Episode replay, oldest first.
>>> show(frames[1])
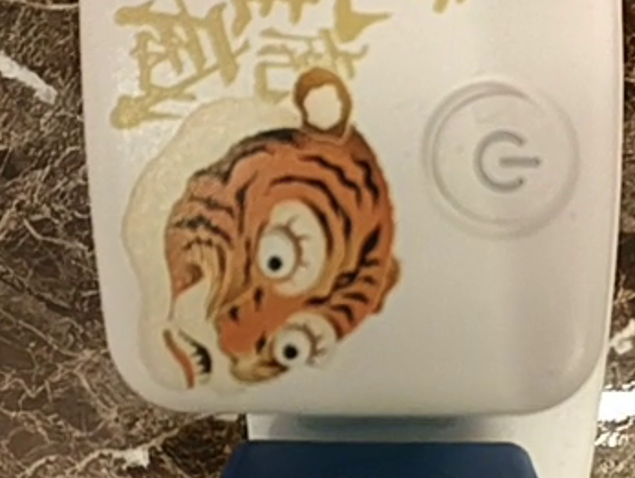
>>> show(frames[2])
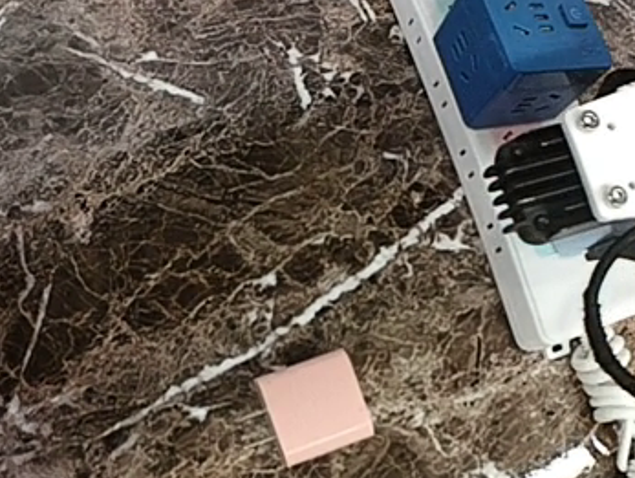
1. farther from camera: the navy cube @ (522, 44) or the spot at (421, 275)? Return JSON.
{"estimate": "spot at (421, 275)"}
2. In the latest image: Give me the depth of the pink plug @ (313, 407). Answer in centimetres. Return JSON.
{"estimate_cm": 26.3}
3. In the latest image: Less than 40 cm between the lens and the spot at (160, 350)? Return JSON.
{"estimate": true}
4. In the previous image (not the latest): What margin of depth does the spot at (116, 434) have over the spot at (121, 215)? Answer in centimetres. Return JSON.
{"estimate_cm": 10.5}
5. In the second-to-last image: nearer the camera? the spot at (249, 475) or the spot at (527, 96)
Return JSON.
{"estimate": "spot at (527, 96)"}
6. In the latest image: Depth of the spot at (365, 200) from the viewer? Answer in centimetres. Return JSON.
{"estimate_cm": 32.4}
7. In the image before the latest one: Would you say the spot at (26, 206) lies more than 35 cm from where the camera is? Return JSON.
{"estimate": false}
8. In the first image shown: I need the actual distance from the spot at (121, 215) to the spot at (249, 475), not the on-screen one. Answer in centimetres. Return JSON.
{"estimate_cm": 5.9}
